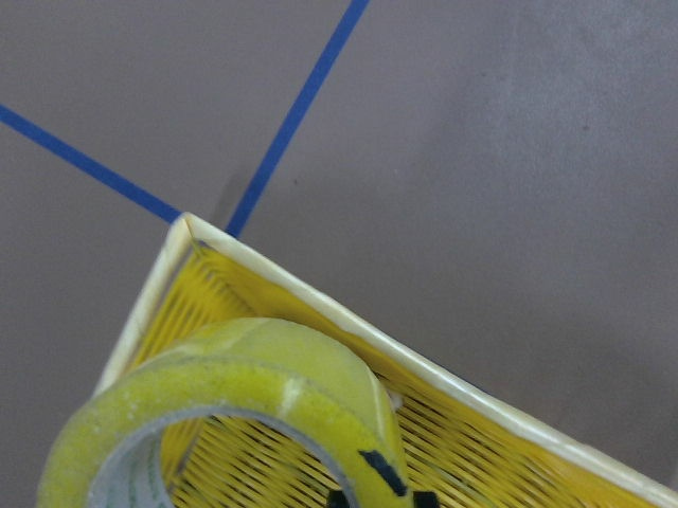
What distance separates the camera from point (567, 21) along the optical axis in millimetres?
293

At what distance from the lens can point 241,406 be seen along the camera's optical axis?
0.384 feet

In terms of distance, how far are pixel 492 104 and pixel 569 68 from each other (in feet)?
0.162

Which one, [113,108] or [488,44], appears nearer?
[488,44]

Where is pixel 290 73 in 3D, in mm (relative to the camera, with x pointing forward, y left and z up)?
(314, 31, 115)

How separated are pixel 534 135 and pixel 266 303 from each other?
18.6 cm

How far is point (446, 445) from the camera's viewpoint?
0.280 metres

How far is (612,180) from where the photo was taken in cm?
28.5

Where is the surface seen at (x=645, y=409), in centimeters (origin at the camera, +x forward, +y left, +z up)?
(27.6, -17.4, -8.9)

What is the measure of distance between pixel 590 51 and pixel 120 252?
0.320 m

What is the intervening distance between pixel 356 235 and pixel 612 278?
0.151 metres

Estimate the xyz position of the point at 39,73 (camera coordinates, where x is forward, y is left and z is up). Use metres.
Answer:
(0.337, 0.207, 0.124)

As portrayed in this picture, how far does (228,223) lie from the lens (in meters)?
0.314

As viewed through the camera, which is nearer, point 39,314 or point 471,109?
point 471,109

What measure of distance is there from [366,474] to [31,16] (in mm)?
383

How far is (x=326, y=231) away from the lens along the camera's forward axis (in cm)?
30.5

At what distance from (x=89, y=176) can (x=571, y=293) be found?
316 millimetres

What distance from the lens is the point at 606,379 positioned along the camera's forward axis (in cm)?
27.9

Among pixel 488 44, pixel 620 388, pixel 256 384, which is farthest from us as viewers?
pixel 488 44

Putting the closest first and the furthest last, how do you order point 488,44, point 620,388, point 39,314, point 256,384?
point 256,384 < point 620,388 < point 488,44 < point 39,314

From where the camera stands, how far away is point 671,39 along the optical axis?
28.5 cm

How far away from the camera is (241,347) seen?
0.124 metres
